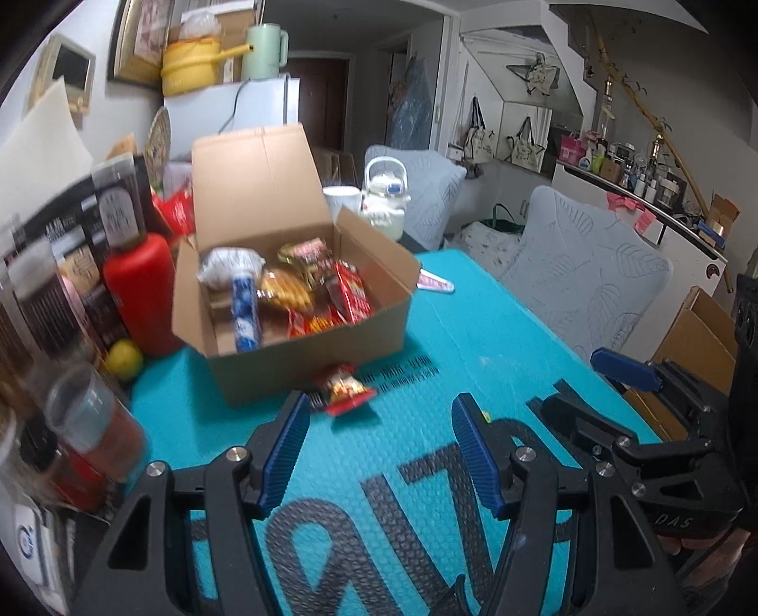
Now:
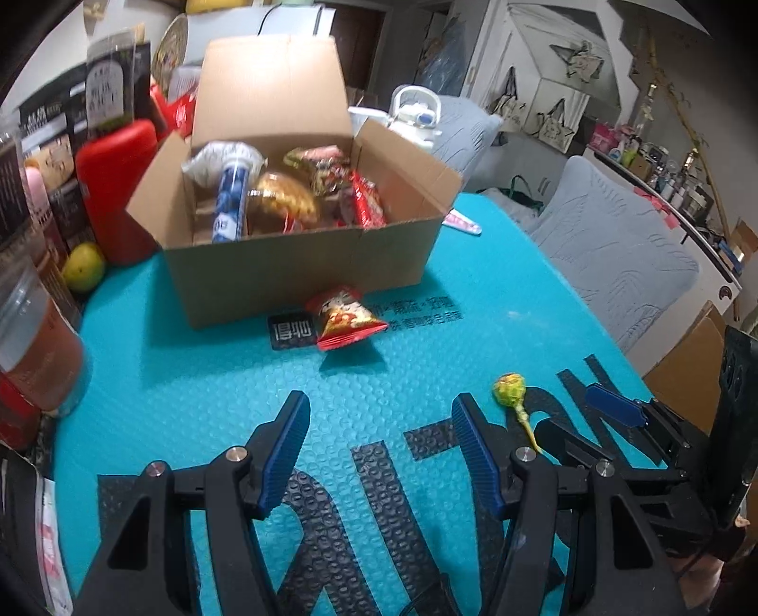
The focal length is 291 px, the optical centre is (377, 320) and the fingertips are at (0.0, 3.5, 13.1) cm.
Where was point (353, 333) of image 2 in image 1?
[352, 400]
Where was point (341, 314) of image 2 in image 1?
[341, 388]
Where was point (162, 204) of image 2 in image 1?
[194, 320]
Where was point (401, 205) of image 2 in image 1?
[379, 285]
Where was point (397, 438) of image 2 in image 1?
[392, 470]
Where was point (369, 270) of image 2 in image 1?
[359, 349]
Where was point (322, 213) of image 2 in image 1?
[317, 300]
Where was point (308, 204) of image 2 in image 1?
[304, 297]
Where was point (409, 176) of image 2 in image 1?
[381, 262]
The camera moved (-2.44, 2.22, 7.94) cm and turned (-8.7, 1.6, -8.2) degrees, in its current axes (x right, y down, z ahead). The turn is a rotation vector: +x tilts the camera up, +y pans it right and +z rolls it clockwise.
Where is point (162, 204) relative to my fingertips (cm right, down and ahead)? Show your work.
Same point in image 1: (194, 320)
Lens distortion: too large to triangulate
Estimated depth ≈ 16.4 cm
Right of the camera ≈ -16.4 cm
Down from the camera ≈ -8.8 cm
Offset = (right, down, depth) - fingertips = (-16.4, -8.8, 16.4) - (0.0, 3.5, 13.1) = (-16.4, -12.3, 3.3) cm
Would closing now pinch that exact spot? no
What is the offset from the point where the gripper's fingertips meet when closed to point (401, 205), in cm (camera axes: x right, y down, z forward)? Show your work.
Same point in image 1: (379, 285)
Lens distortion: too large to triangulate
Estimated depth ≈ 30.8 cm
Right of the camera ≈ 2.7 cm
Down from the camera ≈ -12.9 cm
Offset = (right, down, depth) - fingertips = (2.7, -12.9, 30.8) - (0.0, 3.5, 13.1) = (2.7, -16.4, 17.7) cm
Would closing now pinch that exact spot? no
